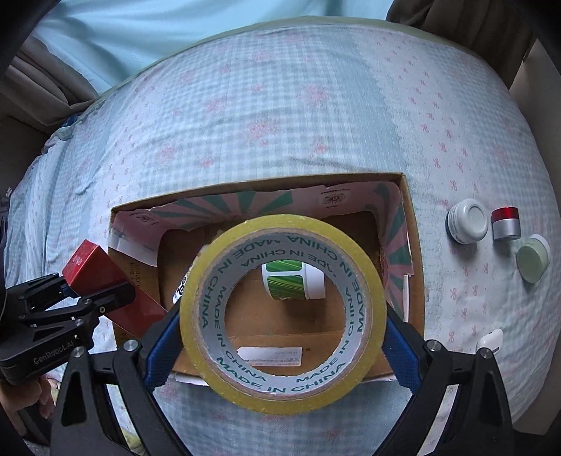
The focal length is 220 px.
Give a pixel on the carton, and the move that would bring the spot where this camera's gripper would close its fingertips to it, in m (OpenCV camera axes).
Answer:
(409, 224), offset (0.101, -0.049, 0.021)

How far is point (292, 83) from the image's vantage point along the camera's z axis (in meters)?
0.290

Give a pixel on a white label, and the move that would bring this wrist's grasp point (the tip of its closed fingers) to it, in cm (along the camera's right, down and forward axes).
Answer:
(269, 354), offset (-1.2, 7.5, 6.1)

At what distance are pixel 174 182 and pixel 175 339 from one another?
28.1 cm

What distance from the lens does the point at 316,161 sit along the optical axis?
264mm

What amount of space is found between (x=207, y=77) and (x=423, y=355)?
0.506 m

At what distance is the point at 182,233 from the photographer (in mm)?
277

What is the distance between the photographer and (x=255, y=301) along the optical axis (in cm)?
25.2

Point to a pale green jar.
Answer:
(533, 262)

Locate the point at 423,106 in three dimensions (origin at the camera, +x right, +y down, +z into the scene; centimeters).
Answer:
(23.6, -22.1, 24.5)

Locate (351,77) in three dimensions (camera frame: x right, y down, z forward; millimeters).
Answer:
(120, -275, 273)

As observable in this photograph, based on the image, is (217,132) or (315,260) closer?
(315,260)

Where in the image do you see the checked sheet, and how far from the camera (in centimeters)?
(281, 123), 28.1 centimeters

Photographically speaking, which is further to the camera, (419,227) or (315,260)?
(419,227)

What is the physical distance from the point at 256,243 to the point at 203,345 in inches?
2.15

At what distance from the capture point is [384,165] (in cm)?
24.8

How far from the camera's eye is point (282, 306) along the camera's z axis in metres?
0.246

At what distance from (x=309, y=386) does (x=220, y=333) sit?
0.171 ft

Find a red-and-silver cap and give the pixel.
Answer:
[505,223]

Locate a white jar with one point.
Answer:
(468,224)

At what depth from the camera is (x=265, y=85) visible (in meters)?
0.298

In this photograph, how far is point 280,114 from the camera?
0.283 meters

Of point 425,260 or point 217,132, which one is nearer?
point 425,260
